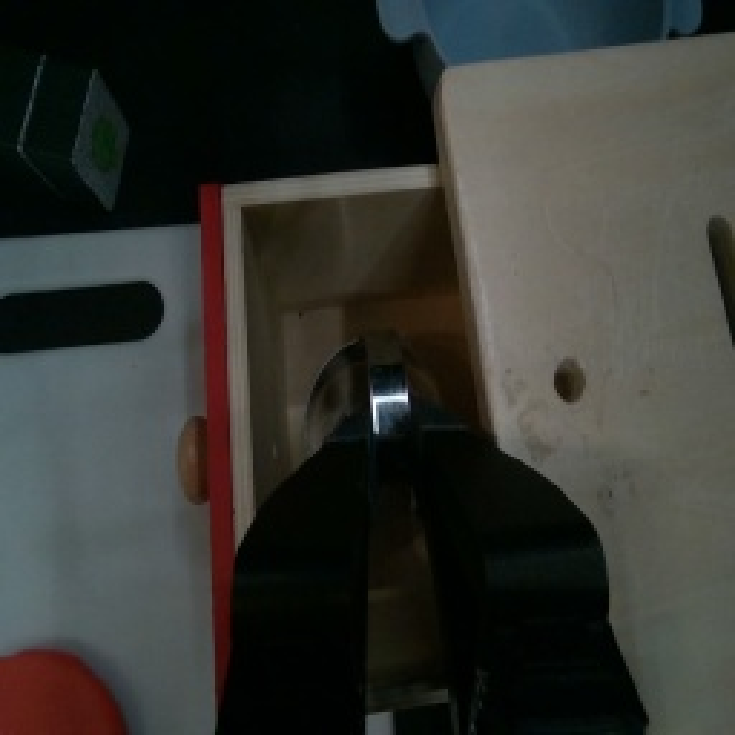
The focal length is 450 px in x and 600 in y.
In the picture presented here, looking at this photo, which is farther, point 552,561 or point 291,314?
point 291,314

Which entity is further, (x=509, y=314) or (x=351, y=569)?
(x=509, y=314)

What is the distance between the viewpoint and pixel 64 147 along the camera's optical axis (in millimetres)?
199

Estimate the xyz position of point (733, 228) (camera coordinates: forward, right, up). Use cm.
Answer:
(13.1, 10.9, 3.1)

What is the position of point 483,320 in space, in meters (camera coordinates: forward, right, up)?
(0.120, 0.032, 0.010)

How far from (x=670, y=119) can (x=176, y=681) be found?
24.9 cm

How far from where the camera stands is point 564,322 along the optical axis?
12.2 centimetres

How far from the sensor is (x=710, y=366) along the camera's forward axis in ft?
0.41

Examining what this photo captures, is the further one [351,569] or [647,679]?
[647,679]

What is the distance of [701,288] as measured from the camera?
12.7 centimetres

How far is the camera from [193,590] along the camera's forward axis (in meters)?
0.21

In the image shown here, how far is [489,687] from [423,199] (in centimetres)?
10.9

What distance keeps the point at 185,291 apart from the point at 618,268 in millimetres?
195

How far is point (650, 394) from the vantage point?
0.12m

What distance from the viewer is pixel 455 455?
101mm

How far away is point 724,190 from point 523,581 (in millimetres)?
122

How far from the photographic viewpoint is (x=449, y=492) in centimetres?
9.1
